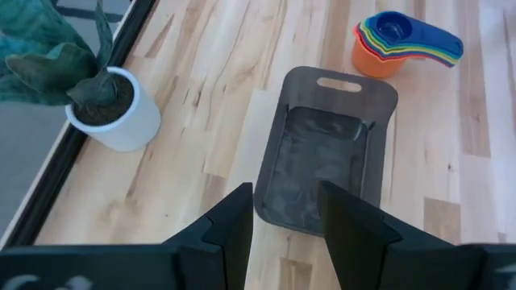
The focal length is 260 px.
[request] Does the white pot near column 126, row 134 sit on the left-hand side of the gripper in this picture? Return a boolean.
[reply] true
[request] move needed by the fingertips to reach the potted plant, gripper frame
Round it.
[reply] left: 19 centimetres, up: 4 centimetres and forward: 13 centimetres
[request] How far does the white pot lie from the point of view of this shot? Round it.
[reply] approximately 34 centimetres
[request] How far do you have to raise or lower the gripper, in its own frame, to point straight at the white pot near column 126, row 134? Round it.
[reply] down: 4 centimetres
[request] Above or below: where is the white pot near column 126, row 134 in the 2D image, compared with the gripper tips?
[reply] above
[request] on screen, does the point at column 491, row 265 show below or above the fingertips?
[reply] below
